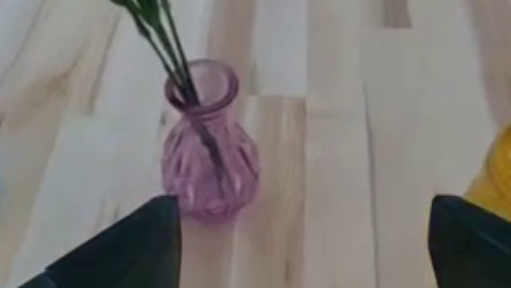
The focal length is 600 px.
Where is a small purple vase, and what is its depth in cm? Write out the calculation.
Location: (211, 165)
Endpoints: (166, 141), (253, 141)
Size in the image = 253 - 166 = 87 px
True size ≈ 5.2 cm
Depth = focal length * true size / size in the image = 600 * 5.2 / 87 = 35.9 cm
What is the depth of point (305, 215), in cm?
39.0
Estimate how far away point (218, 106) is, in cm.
30.6
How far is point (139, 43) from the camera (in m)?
0.487
